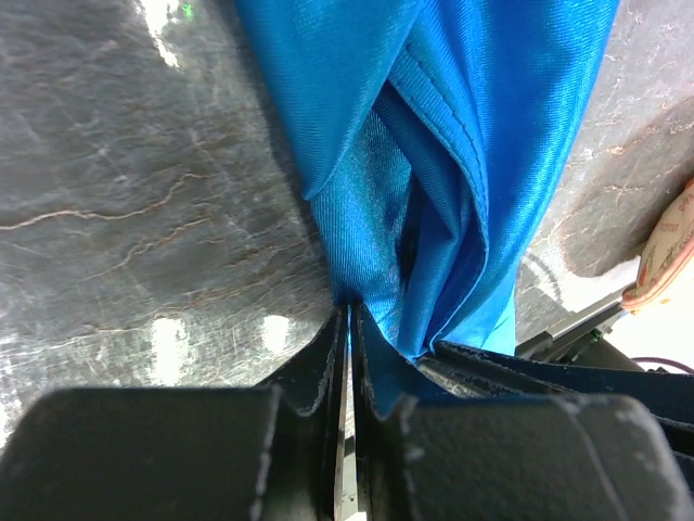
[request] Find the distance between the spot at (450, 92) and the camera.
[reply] 4.1 in
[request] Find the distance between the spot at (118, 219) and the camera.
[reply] 3.3 in
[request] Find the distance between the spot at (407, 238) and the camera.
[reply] 5.5 in
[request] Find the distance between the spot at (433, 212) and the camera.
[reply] 5.2 in
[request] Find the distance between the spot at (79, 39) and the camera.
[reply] 2.5 in
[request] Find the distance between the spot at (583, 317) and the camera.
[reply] 16.8 in
